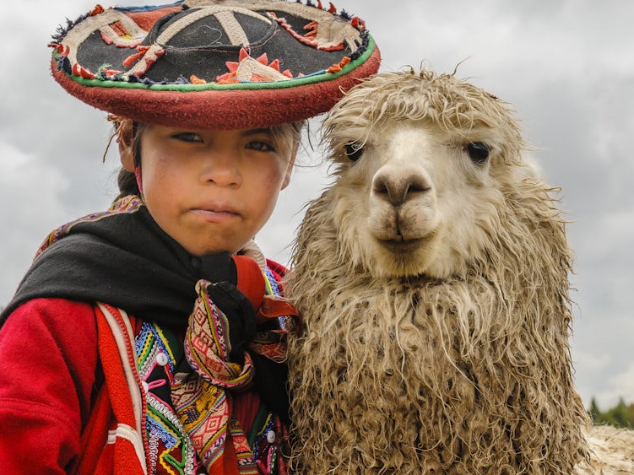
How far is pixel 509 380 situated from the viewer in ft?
7.29

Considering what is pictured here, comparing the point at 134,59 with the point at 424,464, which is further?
the point at 134,59

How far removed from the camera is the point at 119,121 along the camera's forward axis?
2.89 m

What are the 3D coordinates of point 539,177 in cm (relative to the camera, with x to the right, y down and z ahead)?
(71, -19, 256)

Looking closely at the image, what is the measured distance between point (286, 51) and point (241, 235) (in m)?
0.62

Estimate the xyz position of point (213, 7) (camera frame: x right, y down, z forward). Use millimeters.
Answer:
(-349, -776, 2726)

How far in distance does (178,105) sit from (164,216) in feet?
1.22

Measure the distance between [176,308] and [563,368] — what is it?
1.15 metres

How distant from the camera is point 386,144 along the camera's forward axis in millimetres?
2352

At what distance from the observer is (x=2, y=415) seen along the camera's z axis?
6.62 ft

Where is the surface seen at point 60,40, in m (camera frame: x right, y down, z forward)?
(-0.88, -0.68, 2.80)

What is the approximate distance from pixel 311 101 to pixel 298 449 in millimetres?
1032

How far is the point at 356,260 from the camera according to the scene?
2345mm

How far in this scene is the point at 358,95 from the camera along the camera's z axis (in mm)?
2430

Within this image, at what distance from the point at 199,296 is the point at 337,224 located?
47cm

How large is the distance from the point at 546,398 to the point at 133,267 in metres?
1.24

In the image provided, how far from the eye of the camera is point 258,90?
230 centimetres

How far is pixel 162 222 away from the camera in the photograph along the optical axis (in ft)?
8.18

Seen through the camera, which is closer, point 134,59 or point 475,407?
point 475,407

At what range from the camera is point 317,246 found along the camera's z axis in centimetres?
250
